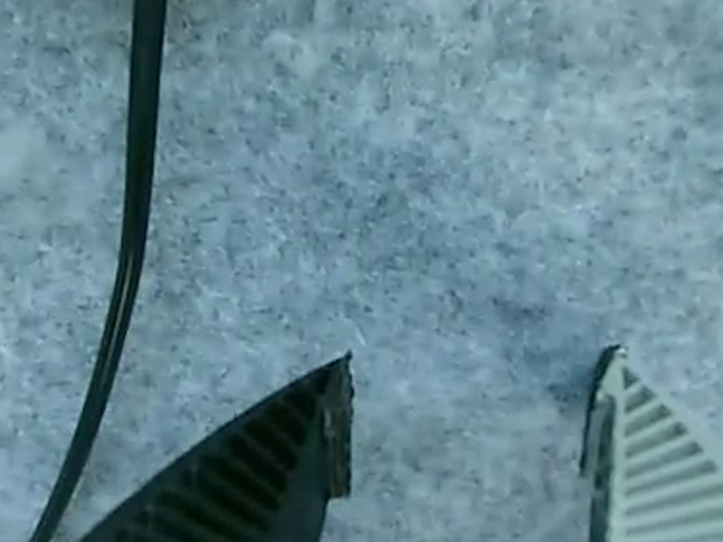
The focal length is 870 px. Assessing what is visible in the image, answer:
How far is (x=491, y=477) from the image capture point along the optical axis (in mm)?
150

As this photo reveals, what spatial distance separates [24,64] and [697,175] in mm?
118

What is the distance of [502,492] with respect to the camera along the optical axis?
0.150m

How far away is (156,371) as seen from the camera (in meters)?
0.163

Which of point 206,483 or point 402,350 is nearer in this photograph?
point 206,483

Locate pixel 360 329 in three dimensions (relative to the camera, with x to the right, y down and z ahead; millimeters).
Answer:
(0, 10, 152)

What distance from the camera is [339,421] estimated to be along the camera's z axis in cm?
12.7

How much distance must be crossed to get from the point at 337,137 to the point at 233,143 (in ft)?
0.062

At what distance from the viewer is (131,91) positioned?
0.143m

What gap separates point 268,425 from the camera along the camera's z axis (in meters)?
0.116

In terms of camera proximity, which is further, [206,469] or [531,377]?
[531,377]

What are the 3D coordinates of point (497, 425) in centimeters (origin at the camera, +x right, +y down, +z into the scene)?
(2.3, 2.7, 14.8)

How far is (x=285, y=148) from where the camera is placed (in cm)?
15.0

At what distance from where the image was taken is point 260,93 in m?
0.150

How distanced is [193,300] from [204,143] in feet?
0.094

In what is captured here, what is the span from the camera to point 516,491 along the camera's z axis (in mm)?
149

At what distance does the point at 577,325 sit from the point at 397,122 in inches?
1.78

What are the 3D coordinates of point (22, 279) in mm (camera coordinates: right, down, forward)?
(-64, 2, 167)

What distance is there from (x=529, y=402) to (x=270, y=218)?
55mm

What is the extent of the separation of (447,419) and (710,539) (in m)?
0.064
